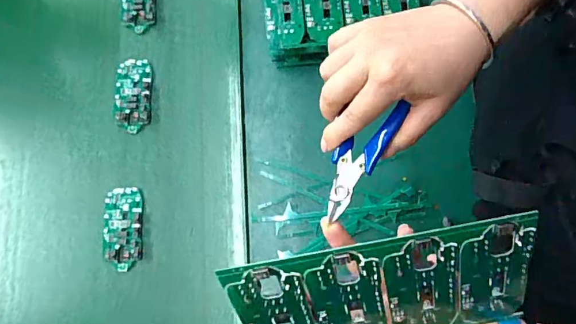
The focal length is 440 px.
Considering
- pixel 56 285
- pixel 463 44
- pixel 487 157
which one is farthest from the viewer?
pixel 56 285

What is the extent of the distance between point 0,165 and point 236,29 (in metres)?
0.344

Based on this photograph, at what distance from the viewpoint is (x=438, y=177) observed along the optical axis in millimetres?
526

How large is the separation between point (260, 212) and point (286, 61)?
0.199 m

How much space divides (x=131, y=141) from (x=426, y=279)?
44.6 centimetres

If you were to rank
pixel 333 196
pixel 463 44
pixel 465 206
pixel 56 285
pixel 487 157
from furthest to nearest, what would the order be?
1. pixel 56 285
2. pixel 465 206
3. pixel 487 157
4. pixel 333 196
5. pixel 463 44

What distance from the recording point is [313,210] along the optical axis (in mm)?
548

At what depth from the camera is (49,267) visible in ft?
1.935

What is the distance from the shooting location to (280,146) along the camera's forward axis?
570 mm

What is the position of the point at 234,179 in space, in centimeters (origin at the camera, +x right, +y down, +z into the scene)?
(-6.5, 2.2, 57.9)

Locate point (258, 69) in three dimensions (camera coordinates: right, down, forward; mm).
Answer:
(-36, -123, 600)

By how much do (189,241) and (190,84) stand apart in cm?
20.5

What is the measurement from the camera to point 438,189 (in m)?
0.528

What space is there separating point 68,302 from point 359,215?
364mm

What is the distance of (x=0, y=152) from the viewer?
63.2cm

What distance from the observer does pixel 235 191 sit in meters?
0.575

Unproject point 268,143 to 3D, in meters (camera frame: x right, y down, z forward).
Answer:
(-0.022, -0.024, 0.573)

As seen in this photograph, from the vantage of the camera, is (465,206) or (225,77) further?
(225,77)

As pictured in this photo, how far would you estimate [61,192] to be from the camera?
0.606 m

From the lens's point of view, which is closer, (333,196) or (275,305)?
(275,305)

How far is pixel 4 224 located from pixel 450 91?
57.0 centimetres

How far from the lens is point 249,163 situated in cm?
57.0

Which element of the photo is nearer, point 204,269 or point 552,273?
point 552,273
